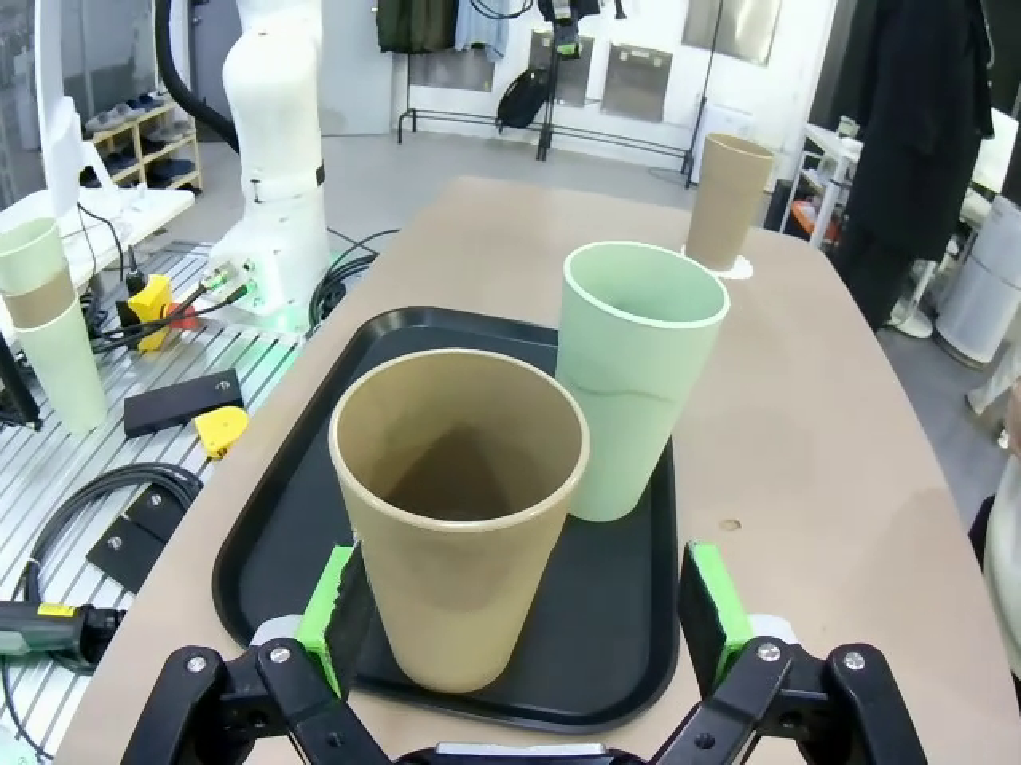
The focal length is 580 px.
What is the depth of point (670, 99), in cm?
341.5
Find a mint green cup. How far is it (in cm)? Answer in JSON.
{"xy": [635, 399], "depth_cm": 28.4}
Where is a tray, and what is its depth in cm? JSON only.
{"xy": [594, 660], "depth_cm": 28.8}
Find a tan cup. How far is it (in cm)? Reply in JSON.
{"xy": [736, 163], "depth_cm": 57.3}
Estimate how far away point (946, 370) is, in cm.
222.2
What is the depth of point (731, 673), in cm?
8.7
